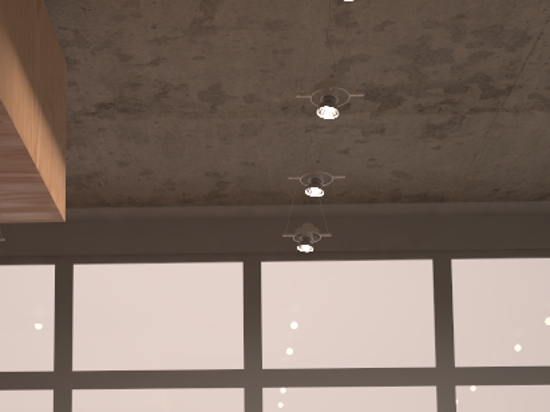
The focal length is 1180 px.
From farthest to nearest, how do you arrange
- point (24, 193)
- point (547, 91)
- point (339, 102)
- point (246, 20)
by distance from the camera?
point (547, 91) > point (246, 20) > point (339, 102) > point (24, 193)

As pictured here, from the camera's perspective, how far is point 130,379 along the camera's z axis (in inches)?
245

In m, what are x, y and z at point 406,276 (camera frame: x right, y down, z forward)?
(0.70, 0.38, 6.43)

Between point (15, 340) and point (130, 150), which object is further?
point (15, 340)

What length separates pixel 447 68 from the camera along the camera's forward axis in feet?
16.2

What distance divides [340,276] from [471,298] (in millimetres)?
709

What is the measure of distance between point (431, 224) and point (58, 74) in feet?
9.52

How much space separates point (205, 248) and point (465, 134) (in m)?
1.57

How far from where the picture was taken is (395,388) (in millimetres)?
6242

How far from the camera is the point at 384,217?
6.53m

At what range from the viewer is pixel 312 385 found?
20.4 ft

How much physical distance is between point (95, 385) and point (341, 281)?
1436 millimetres

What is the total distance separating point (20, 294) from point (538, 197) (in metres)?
2.83

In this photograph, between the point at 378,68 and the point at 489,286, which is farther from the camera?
the point at 489,286

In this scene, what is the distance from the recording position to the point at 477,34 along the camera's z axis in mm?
4645

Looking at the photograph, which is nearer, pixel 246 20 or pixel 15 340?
pixel 246 20

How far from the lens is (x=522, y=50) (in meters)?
4.79

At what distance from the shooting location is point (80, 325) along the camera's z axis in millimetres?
6313

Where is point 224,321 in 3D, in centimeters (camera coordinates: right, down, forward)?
(-27, 61, 634)

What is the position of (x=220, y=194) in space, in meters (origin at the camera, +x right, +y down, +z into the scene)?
(-0.29, -0.06, 6.35)

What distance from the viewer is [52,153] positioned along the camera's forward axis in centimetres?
392

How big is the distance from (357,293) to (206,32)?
7.36 feet

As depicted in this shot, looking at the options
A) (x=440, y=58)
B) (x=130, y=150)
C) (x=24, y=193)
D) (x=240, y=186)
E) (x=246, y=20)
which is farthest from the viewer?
(x=240, y=186)
